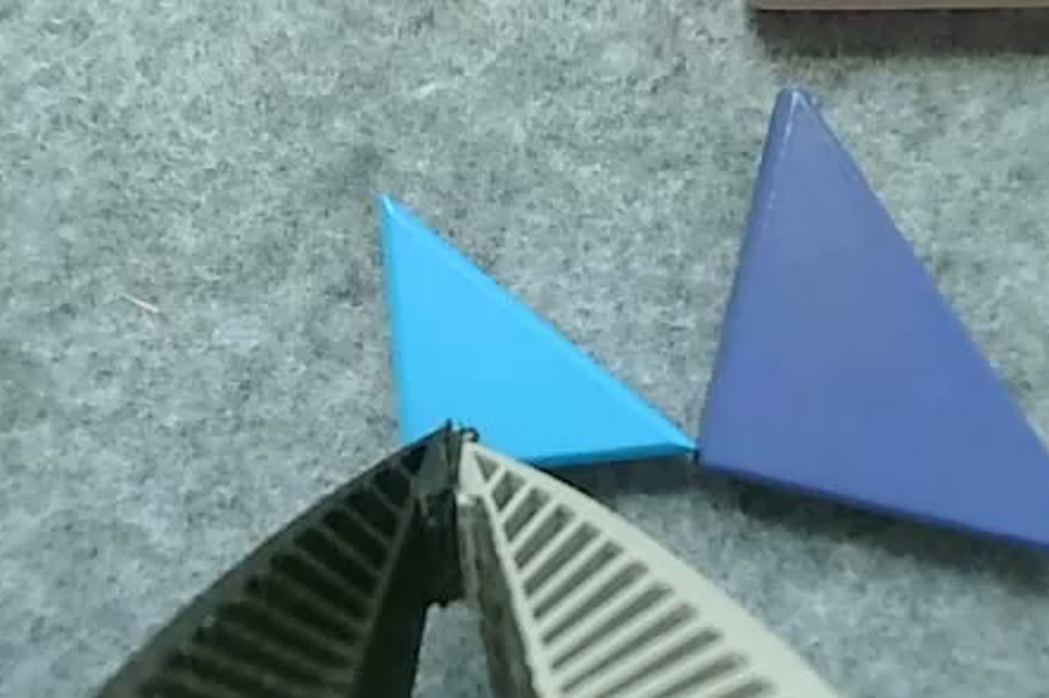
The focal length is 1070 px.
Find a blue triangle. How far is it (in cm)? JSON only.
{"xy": [855, 392], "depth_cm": 12.2}
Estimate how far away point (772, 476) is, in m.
0.122
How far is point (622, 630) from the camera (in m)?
0.090
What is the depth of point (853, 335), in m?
0.123
